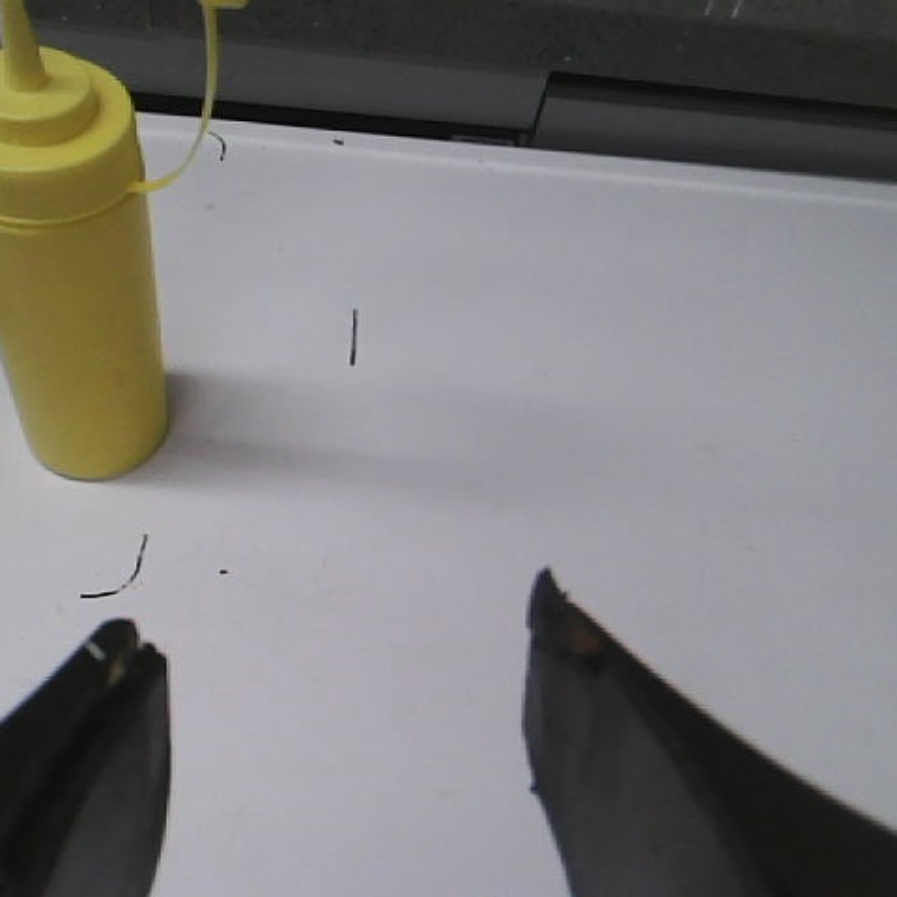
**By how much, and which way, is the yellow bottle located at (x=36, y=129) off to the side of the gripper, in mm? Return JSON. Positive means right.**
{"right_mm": -88}

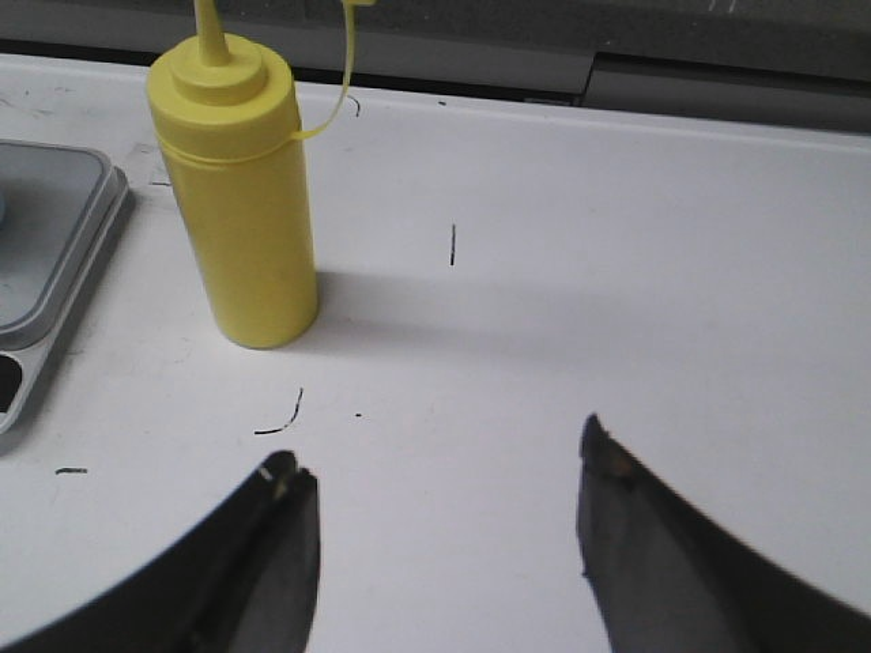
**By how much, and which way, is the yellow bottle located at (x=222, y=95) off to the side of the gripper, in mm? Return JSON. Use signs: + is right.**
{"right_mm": -88}

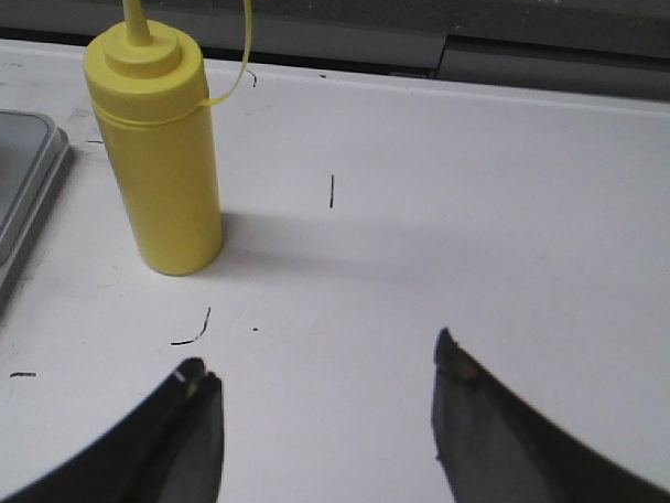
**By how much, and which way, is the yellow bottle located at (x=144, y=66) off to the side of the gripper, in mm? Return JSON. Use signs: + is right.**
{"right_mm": -88}

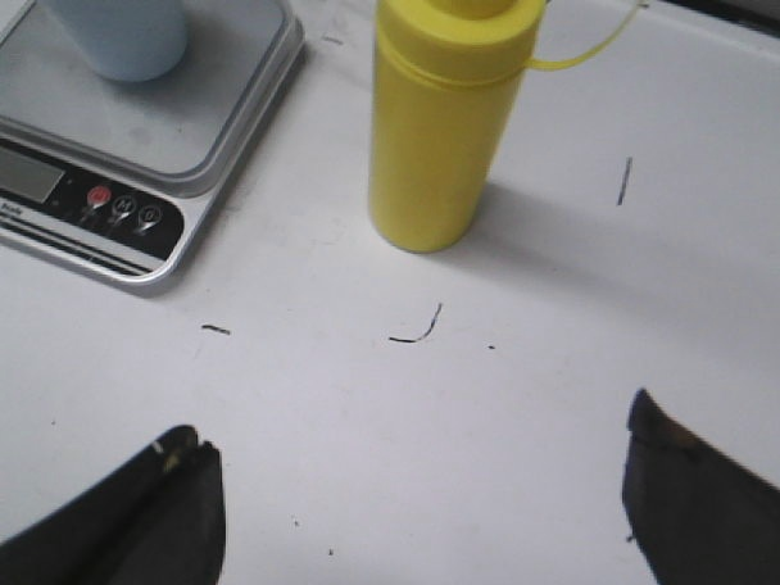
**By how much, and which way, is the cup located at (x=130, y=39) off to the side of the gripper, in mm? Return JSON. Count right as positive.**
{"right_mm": -140}

